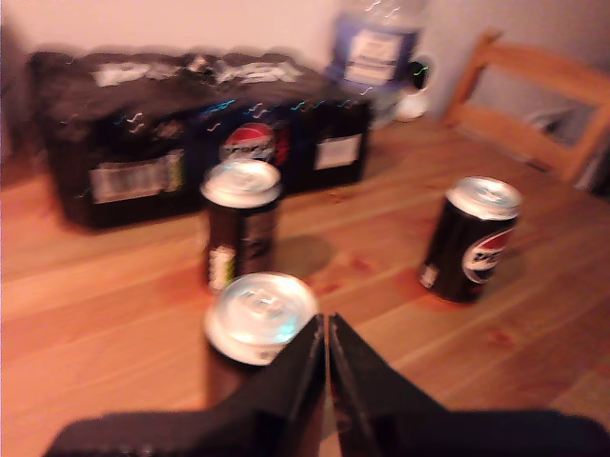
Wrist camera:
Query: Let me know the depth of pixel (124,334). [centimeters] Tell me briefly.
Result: From where the picture was taken, pixel (124,334) is about 34.7 cm away.
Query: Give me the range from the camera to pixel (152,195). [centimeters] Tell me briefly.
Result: The range from the camera to pixel (152,195) is 45.4 cm.
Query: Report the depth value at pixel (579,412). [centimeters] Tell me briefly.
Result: From where the picture was taken, pixel (579,412) is about 34.4 cm away.
